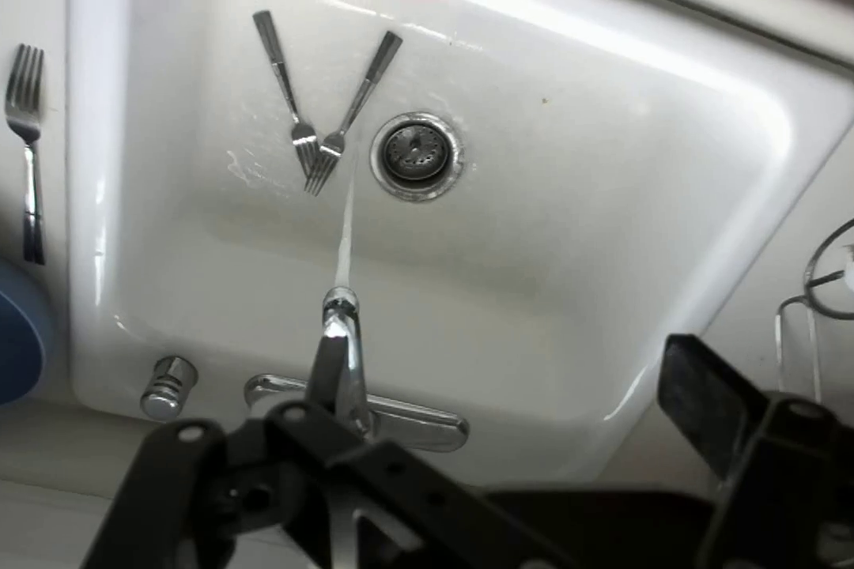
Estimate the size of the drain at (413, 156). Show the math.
Actual size ~ 11.1 cm
Edges: (370, 156), (462, 156)
Size in pixels = 462 - 370 = 92 px
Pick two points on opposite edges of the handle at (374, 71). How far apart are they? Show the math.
Actual size ~ 12.5 cm
Edges: (342, 133), (395, 34)
Size in pixels = sqrt((395 - 342)**2 + (133 - 34)**2) = 112 px
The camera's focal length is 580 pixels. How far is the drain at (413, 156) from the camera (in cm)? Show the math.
Depth = focal length * actual size / size in pixels = 580 * 11.1 / 92 = 70.0 cm
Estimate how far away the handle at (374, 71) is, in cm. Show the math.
Depth = focal length * actual size / size in pixels = 580 * 12.5 / 112 = 64.7 cm
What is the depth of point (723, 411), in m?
0.129
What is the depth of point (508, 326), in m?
0.749
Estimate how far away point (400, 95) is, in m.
0.669
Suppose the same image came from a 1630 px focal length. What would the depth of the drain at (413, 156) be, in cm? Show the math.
Depth = focal length * actual size / size in pixels = 1630 * 11.1 / 92 = 196.7 cm
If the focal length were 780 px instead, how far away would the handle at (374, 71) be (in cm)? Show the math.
Depth = focal length * actual size / size in pixels = 780 * 12.5 / 112 = 87.1 cm
